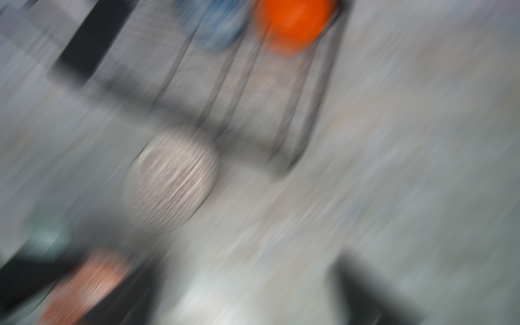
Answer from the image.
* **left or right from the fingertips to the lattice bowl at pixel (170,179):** left
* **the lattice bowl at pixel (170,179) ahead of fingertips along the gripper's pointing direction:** 18.4 cm
